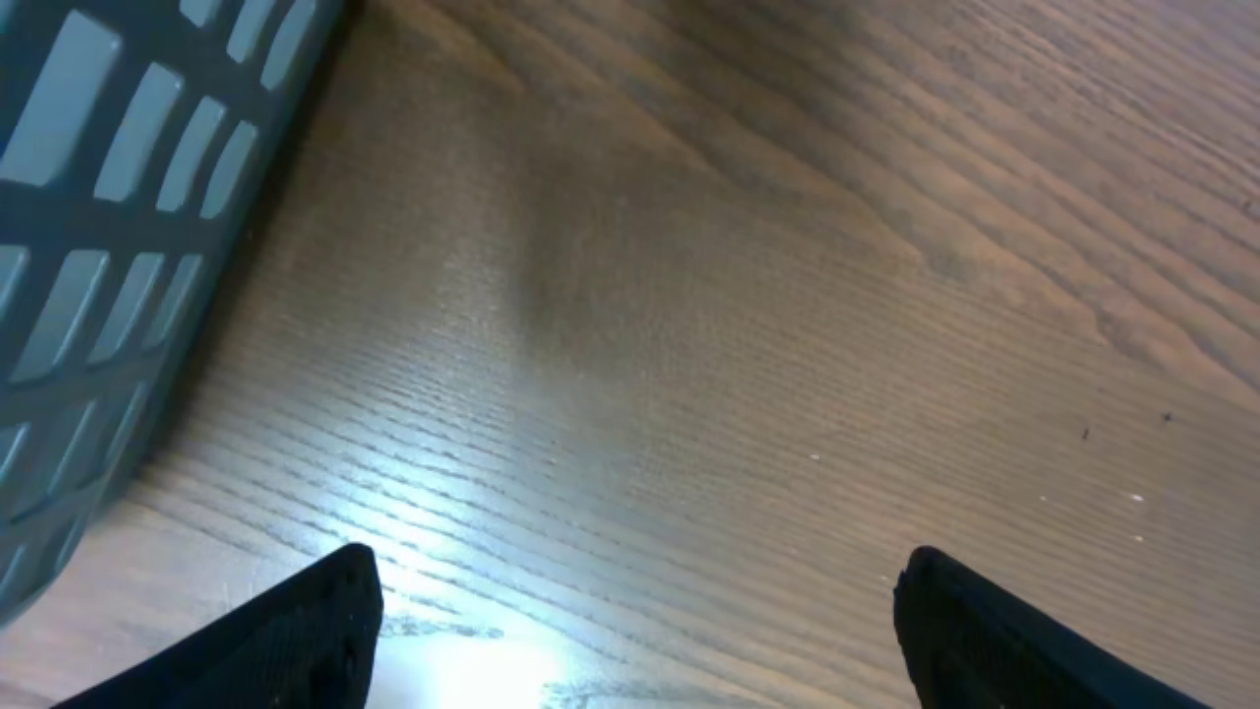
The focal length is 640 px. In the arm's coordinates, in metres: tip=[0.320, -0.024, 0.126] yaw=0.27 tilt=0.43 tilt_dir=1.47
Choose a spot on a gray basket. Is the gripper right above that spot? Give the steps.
Gray basket: at (150, 87)
Going straight down, the gripper lands at: (567, 428)
Gap right in the image ≈ -0.082 m
Gap up in the image ≈ 0.080 m
Image right, in the arm's axes = (cos(yaw), sin(yaw)) = (cos(0.27), sin(0.27)) = (0.964, 0.267)
Image up, in the arm's axes = (-sin(yaw), cos(yaw)) = (-0.267, 0.964)
Move = gap right × image right + gap up × image up = -0.082 × (0.964, 0.267) + 0.080 × (-0.267, 0.964) = (-0.100, 0.055) m
New position = tip + move = (0.320, -0.024) + (-0.100, 0.055) = (0.220, 0.031) m
Length of the move = √((-0.100)² + 0.055²) = 0.114 m
Lined up (within 0.02 m)? 0.114 ≥ 0.02, so no
